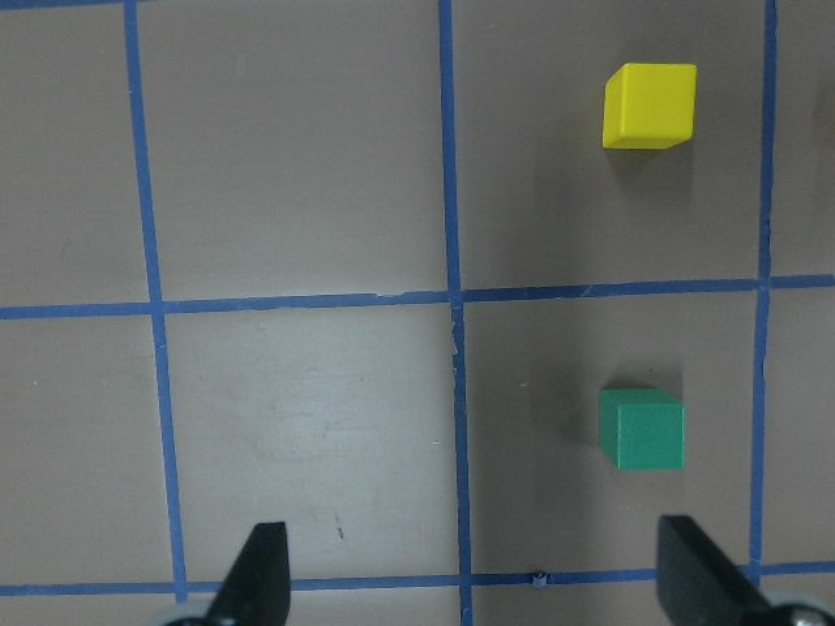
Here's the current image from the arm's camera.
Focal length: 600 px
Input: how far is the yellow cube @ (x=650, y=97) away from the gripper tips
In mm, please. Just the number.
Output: 357
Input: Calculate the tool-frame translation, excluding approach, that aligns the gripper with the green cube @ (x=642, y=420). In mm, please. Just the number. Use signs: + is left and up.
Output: [-150, -50]
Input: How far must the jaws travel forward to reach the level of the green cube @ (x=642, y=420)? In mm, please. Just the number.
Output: 279
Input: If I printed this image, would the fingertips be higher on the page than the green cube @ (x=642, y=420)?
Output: no
